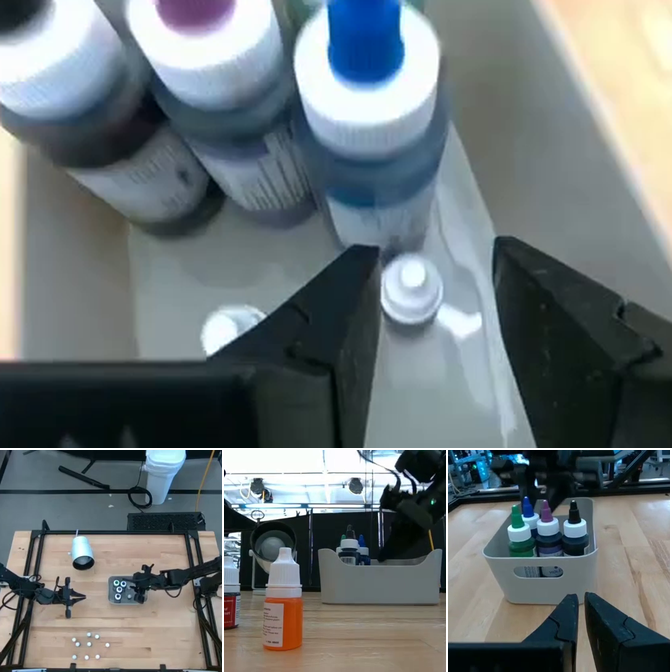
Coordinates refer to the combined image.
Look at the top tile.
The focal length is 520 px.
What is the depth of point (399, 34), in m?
0.087
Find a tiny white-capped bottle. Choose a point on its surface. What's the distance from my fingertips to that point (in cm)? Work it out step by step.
Where the fingertips would meet: pixel (439, 255), depth ≈ 10.9 cm
Tiny white-capped bottle: pixel (409, 288), depth ≈ 12.9 cm
Ahead = object depth - fingertip depth = 12.9 - 10.9 = 2.0 cm
Right of the fingertips ≈ -0.6 cm
Down from the fingertips ≈ 1.2 cm
Distance = sqrt(ahead^2 + right^2 + down^2) = sqrt(2.0^2 + (-0.6)^2 + 1.2^2) = 2.4 cm
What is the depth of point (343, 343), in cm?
6.3
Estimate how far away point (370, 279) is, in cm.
8.5
